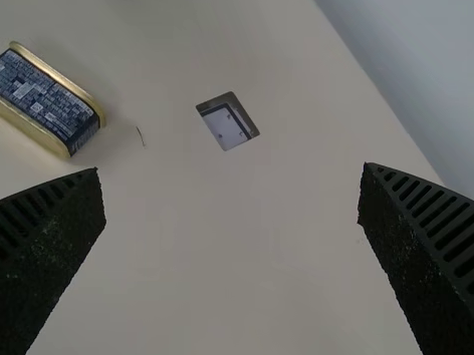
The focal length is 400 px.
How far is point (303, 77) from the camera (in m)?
0.50
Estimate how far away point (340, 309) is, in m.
0.41
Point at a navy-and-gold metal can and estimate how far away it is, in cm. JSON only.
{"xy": [28, 93], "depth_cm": 32.9}
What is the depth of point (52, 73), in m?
0.34
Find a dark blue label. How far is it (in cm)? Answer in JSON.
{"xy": [10, 76], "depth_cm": 33.0}
